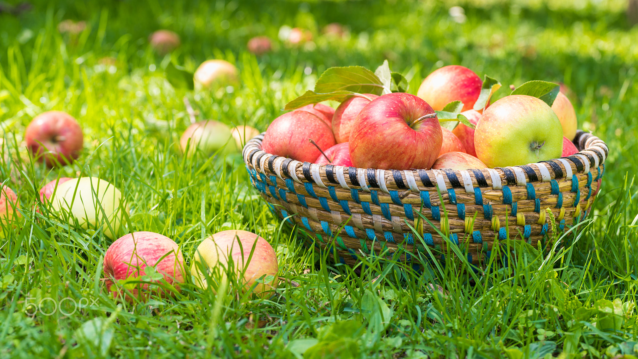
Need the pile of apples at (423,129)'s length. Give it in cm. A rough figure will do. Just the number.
27
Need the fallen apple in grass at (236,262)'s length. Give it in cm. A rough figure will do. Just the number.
7
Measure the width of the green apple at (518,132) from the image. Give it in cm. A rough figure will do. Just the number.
8
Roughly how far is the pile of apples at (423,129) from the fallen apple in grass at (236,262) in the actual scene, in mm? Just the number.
191
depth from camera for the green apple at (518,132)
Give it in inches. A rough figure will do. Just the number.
23
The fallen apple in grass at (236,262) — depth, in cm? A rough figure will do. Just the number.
53
